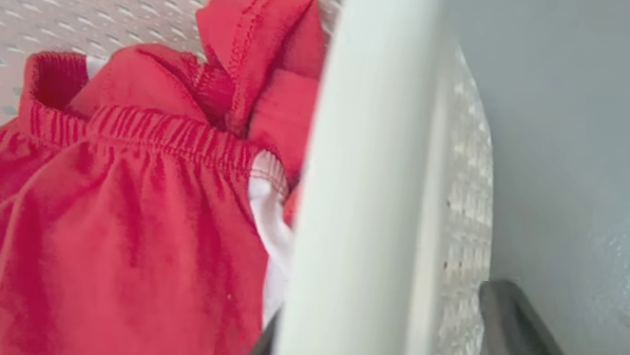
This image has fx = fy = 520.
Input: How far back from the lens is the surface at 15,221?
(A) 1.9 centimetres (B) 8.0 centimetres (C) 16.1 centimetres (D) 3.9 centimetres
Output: C
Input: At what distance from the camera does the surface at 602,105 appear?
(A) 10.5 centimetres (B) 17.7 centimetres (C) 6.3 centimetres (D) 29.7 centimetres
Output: B
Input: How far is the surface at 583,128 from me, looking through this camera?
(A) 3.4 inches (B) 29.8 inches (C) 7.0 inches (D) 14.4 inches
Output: C
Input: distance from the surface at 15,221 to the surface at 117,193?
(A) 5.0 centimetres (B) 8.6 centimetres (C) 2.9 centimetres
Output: C
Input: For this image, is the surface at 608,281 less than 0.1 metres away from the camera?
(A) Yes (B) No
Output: B
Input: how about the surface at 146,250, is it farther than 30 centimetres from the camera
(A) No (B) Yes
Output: A
